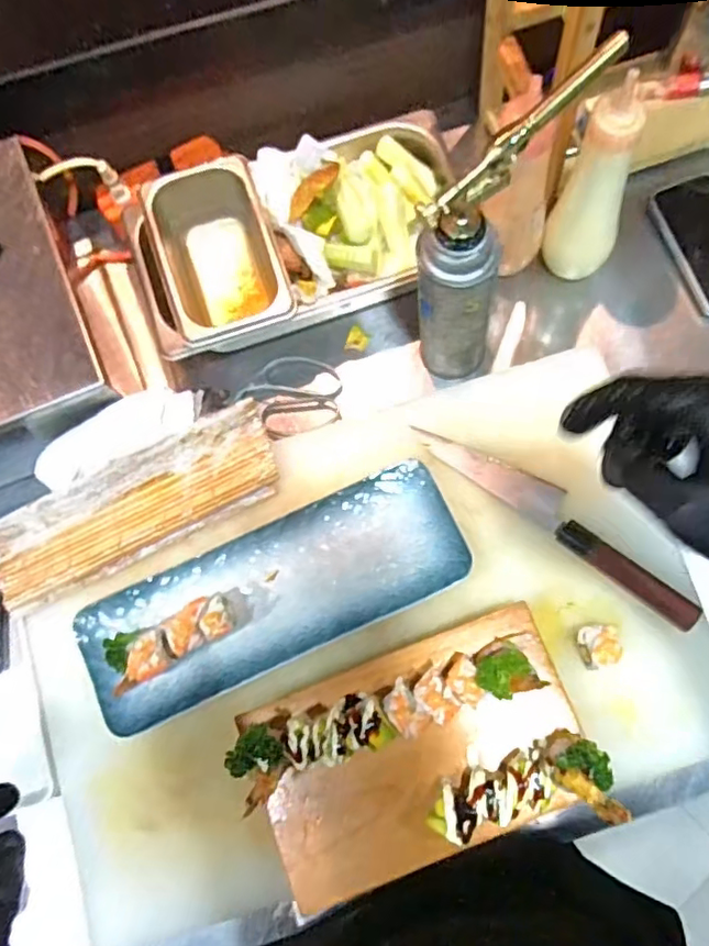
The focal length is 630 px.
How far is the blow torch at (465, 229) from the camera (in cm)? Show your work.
Edges: (615, 33), (455, 380)
True size across the line of sight ≈ 31.5 cm
Size in the image = sqrt((615 - 455)^2 + (380 - 33)^2) = 382 px
Depth = focal length * true size / size in the image = 630 * 31.5 / 382 = 52.0 cm
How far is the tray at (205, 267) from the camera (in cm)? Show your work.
Edges: (177, 172), (237, 333)
True size across the line of sight ≈ 16.6 cm
Size in the image = sqrt((237 - 177)^2 + (333 - 172)^2) = 172 px
Depth = focal length * true size / size in the image = 630 * 16.6 / 172 = 60.8 cm
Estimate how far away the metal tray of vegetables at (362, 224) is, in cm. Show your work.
Edges: (272, 229), (452, 177)
True size across the line of sight ≈ 18.8 cm
Size in the image = sqrt((452 - 272)^2 + (229 - 177)^2) = 187 px
Depth = focal length * true size / size in the image = 630 * 18.8 / 187 = 63.3 cm
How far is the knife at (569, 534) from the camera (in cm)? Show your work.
Edges: (414, 427), (694, 625)
True size across the line of sight ≈ 31.3 cm
Size in the image = sqrt((694 - 414)^2 + (625 - 427)^2) = 343 px
Depth = focal length * true size / size in the image = 630 * 31.3 / 343 = 57.5 cm
